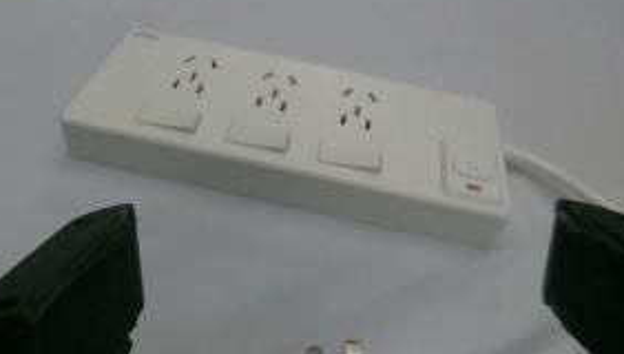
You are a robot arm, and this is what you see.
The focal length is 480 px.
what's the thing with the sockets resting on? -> it's resting on a plain pale surface.
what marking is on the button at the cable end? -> a power symbol
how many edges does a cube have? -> a cube has 12 edges.
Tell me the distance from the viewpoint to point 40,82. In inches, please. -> about 10.6 inches
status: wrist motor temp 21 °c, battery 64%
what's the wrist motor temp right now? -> 21 °c
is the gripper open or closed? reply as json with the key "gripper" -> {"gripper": "open"}
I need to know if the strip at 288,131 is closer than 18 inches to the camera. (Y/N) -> Y
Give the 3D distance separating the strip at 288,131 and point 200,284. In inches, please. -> about 3.2 inches
